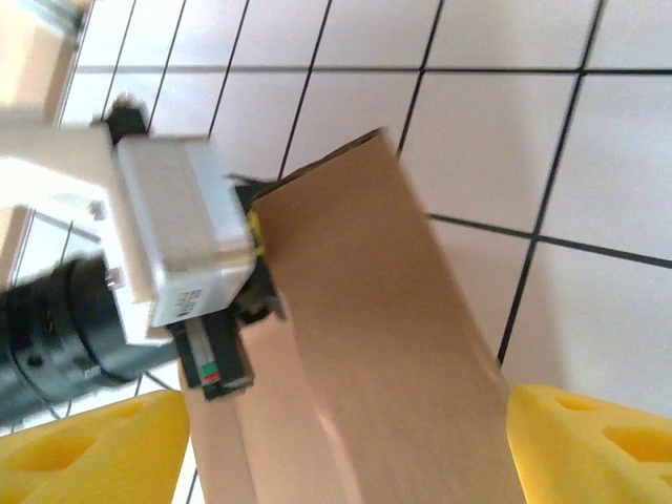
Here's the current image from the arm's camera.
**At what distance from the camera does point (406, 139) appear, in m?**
0.29 m.

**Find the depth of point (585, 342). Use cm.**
22 cm.

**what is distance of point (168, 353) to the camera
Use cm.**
17 cm.

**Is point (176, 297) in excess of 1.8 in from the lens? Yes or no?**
Yes.

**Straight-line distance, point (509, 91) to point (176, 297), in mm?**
242 mm.

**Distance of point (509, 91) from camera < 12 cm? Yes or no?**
No.

